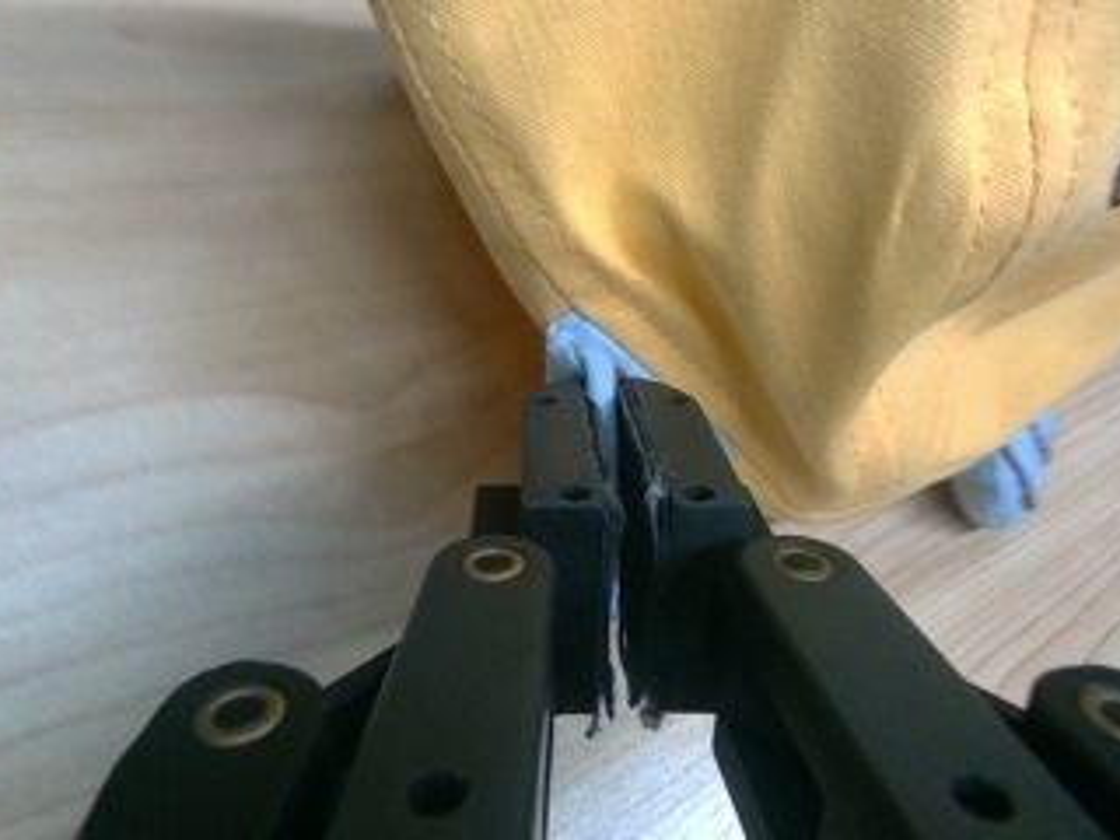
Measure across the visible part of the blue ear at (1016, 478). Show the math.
Actual size ~ 2.4 cm
Edge pixels: (963, 515), (1049, 455)
Apparent size = sqrt((1049 - 963)**2 + (515 - 455)**2) = 105 px
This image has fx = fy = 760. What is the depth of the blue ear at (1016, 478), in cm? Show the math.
Distance from the camera = focal length * actual size / apparent size = 760 * 2.4 / 105 = 17.4 cm
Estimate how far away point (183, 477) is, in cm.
13.2
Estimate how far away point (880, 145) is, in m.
0.107
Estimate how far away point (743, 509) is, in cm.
7.9
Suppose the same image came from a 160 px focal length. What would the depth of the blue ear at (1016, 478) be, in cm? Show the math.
Distance from the camera = focal length * actual size / apparent size = 160 * 2.4 / 105 = 3.7 cm
